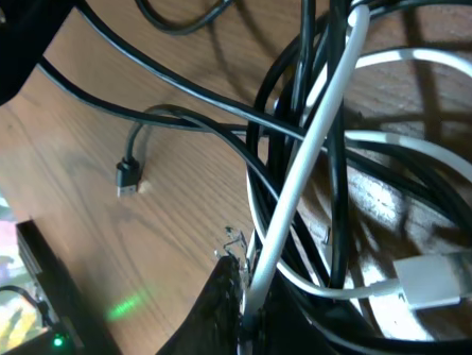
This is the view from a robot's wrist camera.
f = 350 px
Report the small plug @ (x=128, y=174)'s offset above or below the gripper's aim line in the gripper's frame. 29 millimetres down
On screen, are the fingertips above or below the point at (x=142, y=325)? above
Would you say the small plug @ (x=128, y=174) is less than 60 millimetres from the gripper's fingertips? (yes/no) no
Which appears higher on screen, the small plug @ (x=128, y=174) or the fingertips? the small plug @ (x=128, y=174)
